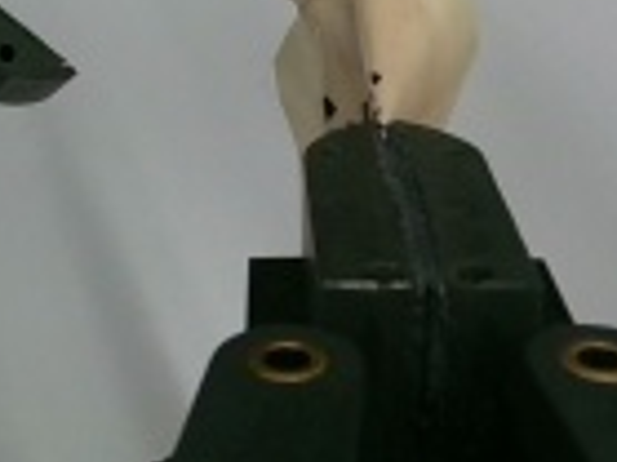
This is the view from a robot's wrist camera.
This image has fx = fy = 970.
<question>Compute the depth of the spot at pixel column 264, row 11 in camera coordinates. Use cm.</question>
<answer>39.0 centimeters.</answer>
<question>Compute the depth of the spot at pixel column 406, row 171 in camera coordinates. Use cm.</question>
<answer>9.7 centimeters.</answer>
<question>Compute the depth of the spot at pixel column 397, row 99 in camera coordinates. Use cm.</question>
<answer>10.9 centimeters.</answer>
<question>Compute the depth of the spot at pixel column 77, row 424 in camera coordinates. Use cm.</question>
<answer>29.3 centimeters.</answer>
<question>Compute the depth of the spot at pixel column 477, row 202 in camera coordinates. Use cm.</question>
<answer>9.1 centimeters.</answer>
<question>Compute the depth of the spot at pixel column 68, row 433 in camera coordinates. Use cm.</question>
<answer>29.1 centimeters.</answer>
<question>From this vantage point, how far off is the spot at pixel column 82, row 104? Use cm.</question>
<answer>35.8 centimeters.</answer>
